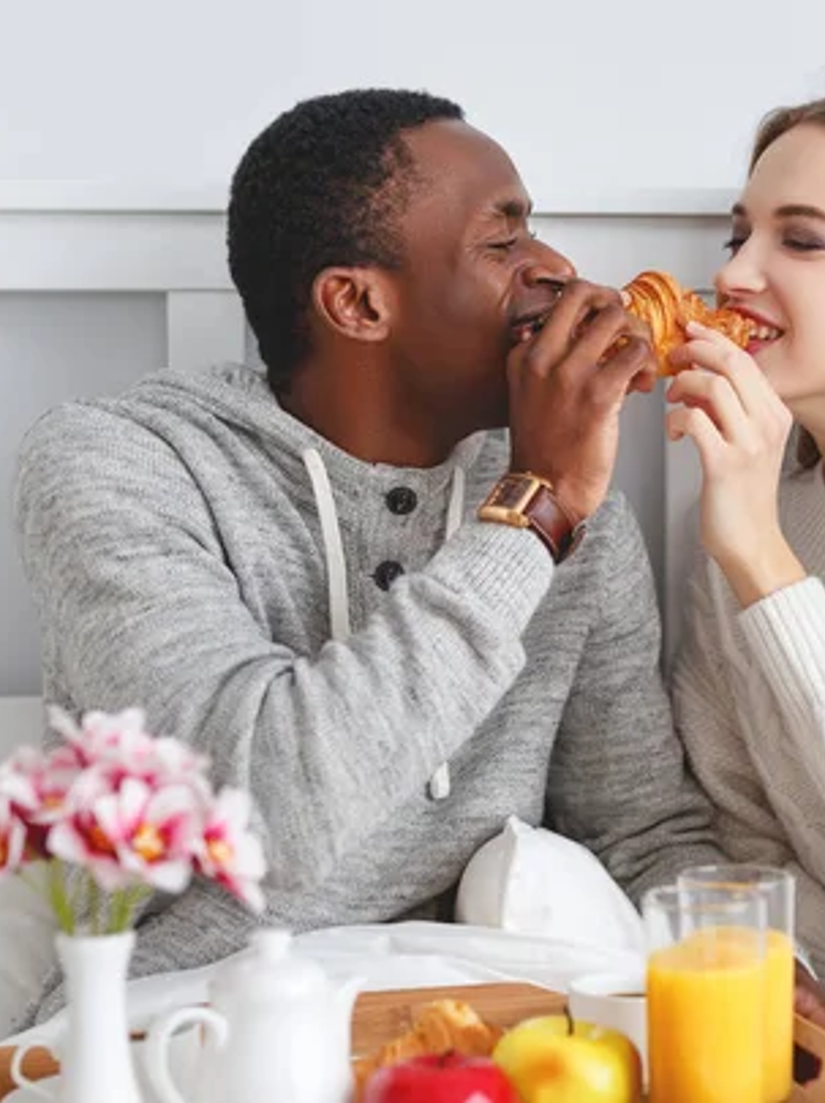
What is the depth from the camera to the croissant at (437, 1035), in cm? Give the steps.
Edge pixels: (358, 1061), (495, 1043)
Real size parallel to the image plane ~ 7.3 cm
Size in the image = sqrt((495 - 358)**2 + (1061 - 1043)**2) = 138 px
Focal length ~ 1820 px
Depth = focal length * real size / size in the image = 1820 * 7.3 / 138 = 96.3 cm
